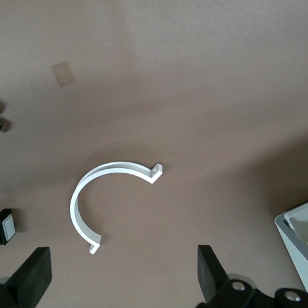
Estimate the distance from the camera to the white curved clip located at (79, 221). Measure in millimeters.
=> 405
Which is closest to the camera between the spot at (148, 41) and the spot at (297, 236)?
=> spot at (148, 41)
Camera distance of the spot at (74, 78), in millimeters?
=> 333
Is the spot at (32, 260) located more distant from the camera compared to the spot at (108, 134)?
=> no
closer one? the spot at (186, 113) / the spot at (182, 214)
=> spot at (186, 113)
